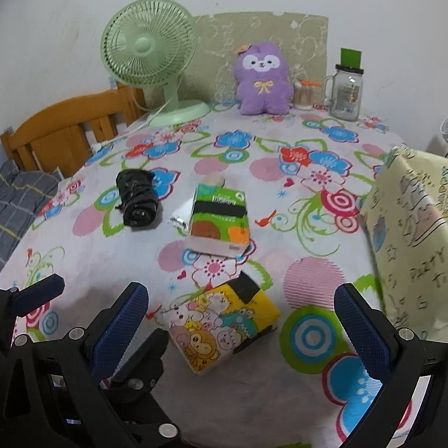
If the robot turned its wrist camera as little as possible so that the rolled black cloth @ <139, 204> just slipped out of view, would it turn right or left?
Right.
To centre the rolled black cloth @ <139, 204> in the next shot, should the wrist yaw left or right?
Left.
